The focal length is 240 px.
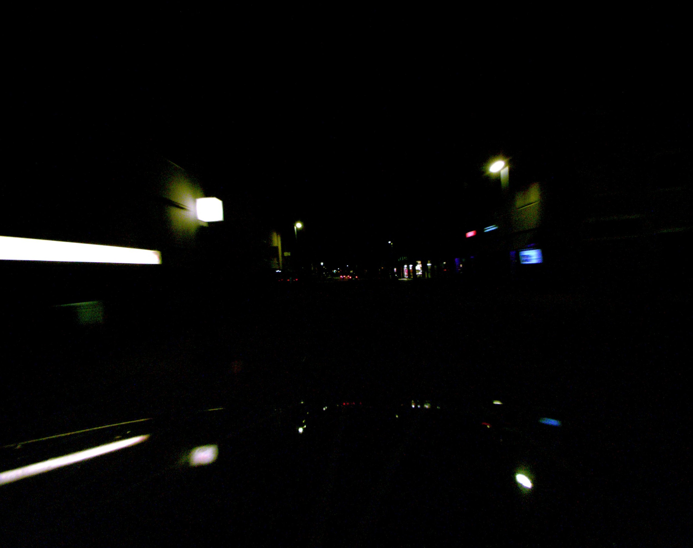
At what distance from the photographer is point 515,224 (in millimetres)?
12992

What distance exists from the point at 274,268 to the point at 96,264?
14.1 metres

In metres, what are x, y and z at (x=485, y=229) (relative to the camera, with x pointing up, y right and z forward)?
(3.02, 8.85, 15.66)

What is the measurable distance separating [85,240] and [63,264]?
4.36 meters

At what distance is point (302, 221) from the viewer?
46472 mm

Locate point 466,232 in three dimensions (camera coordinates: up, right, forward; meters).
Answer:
(3.42, 9.11, 18.75)

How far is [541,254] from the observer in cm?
1131

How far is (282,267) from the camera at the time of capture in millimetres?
22796

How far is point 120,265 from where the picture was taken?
6.03 metres

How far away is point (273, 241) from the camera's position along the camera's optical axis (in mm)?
19713

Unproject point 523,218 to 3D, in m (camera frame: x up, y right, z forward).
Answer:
(2.93, 8.93, 12.34)

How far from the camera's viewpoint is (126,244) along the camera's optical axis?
6.30 metres

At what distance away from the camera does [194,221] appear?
29.8 feet

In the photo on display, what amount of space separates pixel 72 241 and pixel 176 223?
721 cm

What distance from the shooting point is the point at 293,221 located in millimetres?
30896
